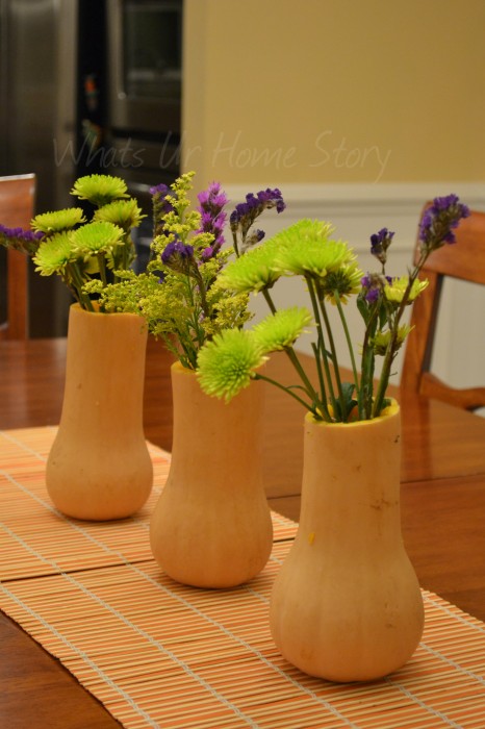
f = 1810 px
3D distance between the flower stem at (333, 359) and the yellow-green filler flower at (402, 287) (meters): 0.07
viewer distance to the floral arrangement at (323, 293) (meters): 1.30
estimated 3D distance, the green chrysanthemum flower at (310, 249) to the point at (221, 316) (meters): 0.22
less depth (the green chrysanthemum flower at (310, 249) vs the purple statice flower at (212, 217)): green chrysanthemum flower
